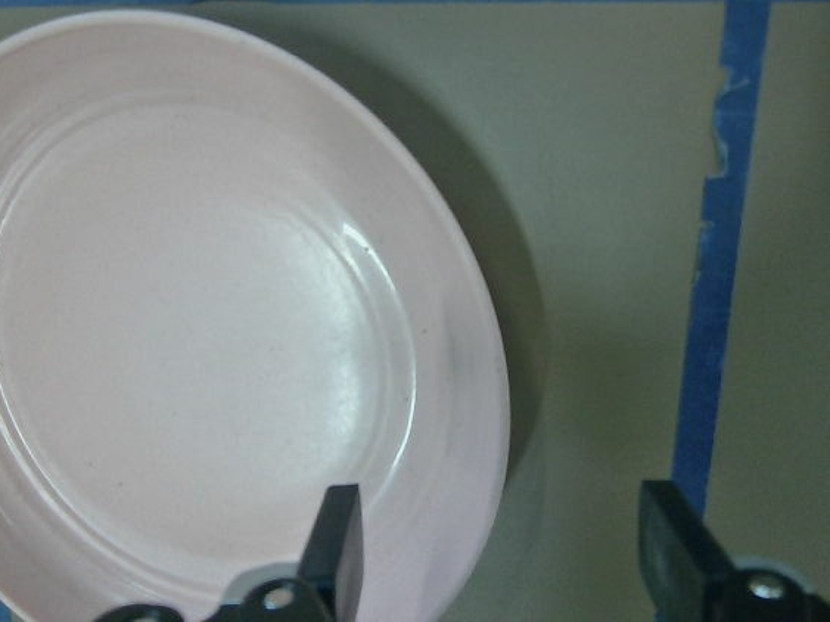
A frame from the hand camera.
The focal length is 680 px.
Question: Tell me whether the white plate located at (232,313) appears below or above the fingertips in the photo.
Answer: above

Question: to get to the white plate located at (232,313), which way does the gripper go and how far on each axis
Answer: left: 7.7cm, up: 3.9cm, forward: 5.0cm

